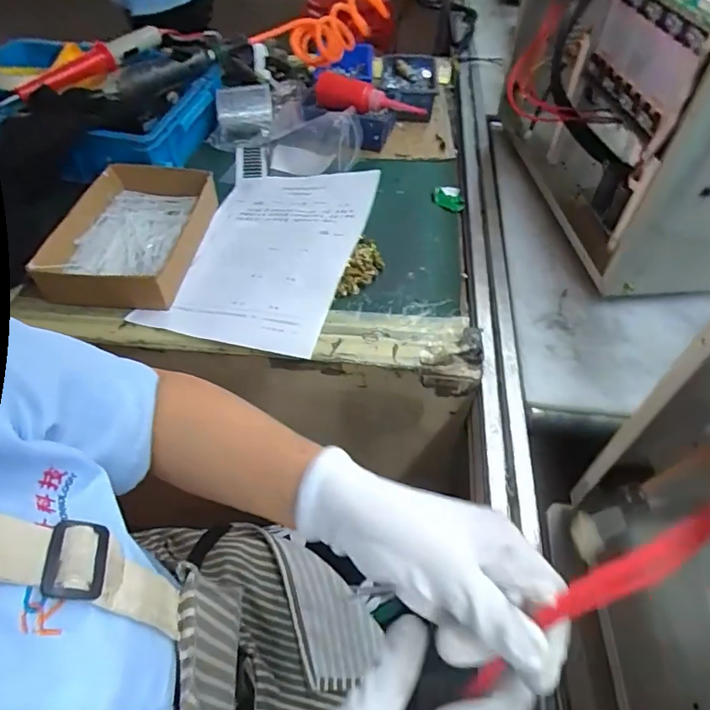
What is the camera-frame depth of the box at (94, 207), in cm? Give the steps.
Opposite edges: (38, 291), (212, 175)
Real size parallel to the image plane ~ 24.8 cm
Size in the image = sqrt((212 - 38)**2 + (291 - 175)**2) = 209 px
Focal length ~ 500 px
Depth = focal length * real size / size in the image = 500 * 24.8 / 209 = 59.3 cm
